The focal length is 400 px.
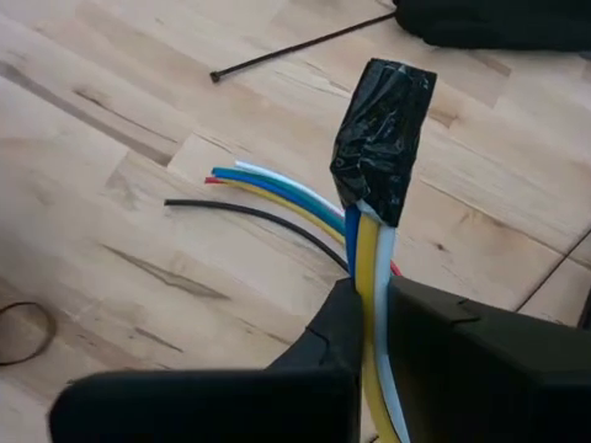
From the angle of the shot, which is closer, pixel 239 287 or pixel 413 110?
pixel 413 110

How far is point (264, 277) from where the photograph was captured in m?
0.282

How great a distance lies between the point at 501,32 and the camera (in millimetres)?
309

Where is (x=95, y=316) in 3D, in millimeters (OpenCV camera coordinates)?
(-133, 64, 278)

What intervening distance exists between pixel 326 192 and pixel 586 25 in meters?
0.260

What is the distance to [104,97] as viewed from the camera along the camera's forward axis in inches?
12.53

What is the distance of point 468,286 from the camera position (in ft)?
0.910

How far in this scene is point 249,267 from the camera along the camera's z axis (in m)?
0.284

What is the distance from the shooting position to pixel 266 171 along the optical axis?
302 millimetres

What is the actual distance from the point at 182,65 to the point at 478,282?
0.282 m

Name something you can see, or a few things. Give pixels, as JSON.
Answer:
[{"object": "cables", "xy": [371, 295]}]

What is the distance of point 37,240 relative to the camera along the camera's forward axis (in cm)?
29.1

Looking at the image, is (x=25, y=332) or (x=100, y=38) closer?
(x=25, y=332)

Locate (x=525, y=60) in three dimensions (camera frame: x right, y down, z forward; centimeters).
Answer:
(19.7, -13.8, 32.3)

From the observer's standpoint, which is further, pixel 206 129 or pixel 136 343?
pixel 206 129

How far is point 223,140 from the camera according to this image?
1.012 feet

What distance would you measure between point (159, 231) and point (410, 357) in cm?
24.5

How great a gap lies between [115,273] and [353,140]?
0.245 m
